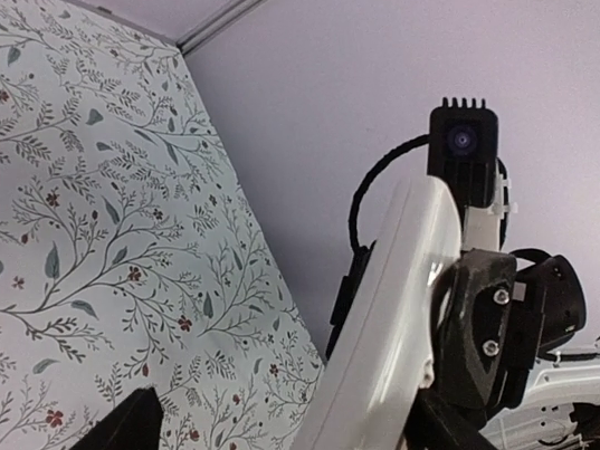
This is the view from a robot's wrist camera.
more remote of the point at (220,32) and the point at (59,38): The point at (220,32).
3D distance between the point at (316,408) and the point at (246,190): 0.637 metres.
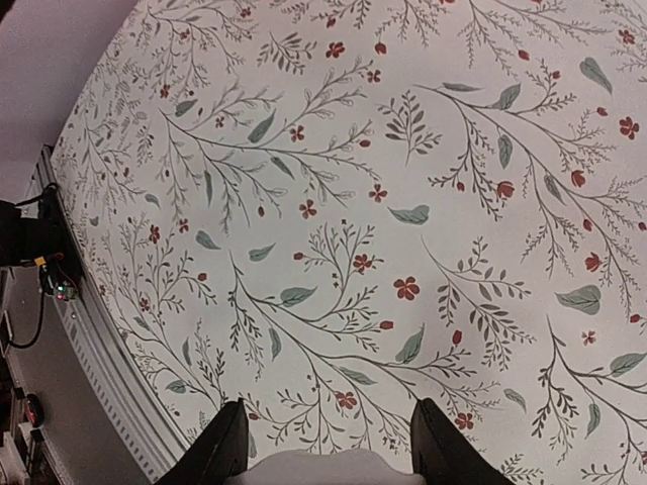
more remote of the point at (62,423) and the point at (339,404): The point at (62,423).
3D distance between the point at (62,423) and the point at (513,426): 0.688 metres.
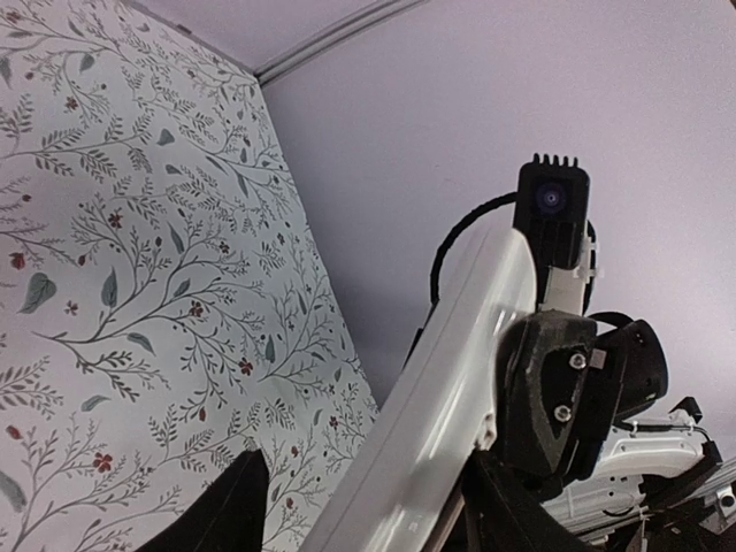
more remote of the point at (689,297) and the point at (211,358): The point at (689,297).
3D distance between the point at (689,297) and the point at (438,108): 0.531 metres.
